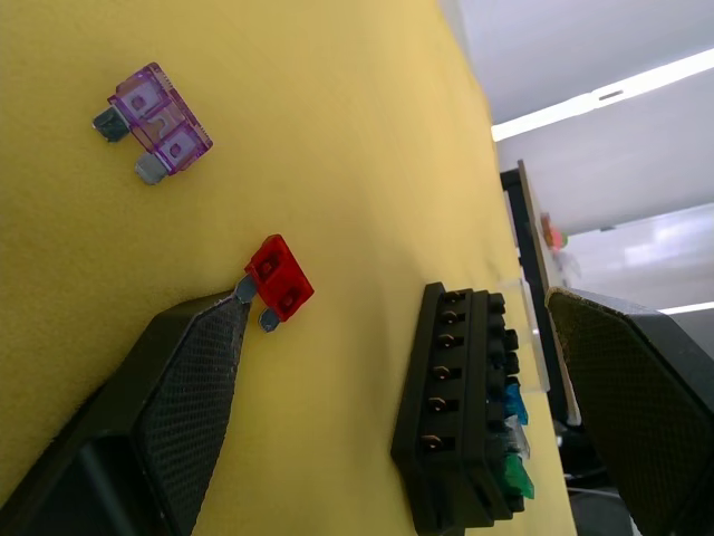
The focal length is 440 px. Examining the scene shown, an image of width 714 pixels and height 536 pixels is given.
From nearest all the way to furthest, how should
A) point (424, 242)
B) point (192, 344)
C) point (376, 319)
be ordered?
point (192, 344), point (376, 319), point (424, 242)

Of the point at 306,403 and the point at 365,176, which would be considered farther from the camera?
the point at 365,176

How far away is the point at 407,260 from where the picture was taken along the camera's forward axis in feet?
0.644

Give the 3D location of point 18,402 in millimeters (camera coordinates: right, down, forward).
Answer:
(-44, 18, 57)

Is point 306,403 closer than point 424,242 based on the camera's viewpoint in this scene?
Yes

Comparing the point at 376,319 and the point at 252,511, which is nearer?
the point at 252,511

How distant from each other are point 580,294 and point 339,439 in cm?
6.9

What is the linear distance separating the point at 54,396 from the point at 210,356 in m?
0.022

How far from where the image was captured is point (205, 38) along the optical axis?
0.349 feet

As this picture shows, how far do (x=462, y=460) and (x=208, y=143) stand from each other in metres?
0.115

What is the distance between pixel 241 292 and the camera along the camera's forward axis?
3.66 inches

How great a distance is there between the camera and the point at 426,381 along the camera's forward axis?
0.161 meters

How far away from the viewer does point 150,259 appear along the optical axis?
0.079m

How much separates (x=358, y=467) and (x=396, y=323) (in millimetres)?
61

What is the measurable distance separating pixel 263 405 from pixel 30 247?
0.052m

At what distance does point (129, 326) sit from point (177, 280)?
0.045 feet

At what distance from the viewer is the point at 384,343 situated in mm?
155

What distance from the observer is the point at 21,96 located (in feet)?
0.215

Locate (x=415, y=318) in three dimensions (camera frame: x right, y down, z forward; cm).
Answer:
(2.7, 2.2, 18.9)

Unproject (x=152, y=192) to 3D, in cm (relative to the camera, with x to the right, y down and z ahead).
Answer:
(-3.8, -1.4, 8.3)

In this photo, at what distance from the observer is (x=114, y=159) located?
77mm

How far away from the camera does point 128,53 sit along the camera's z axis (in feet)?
0.278

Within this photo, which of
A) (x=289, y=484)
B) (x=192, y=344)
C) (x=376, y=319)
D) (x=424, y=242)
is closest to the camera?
(x=192, y=344)
